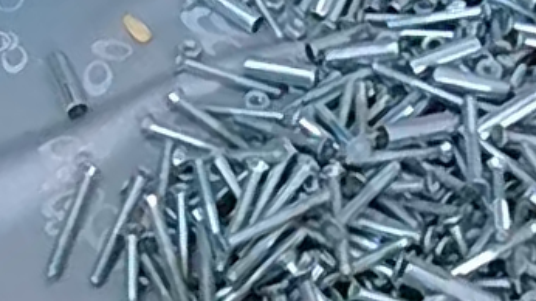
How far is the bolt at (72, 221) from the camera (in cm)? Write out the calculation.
Opposite edges: (93, 164), (50, 281)
Physical size ≈ 5.6 cm
Size in pixels = √((93 - 50)² + (281 - 164)²) = 125 px
Focal length ≈ 870 px
Depth = focal length · physical size / size in pixels = 870 · 5.6 / 125 = 39.0 cm
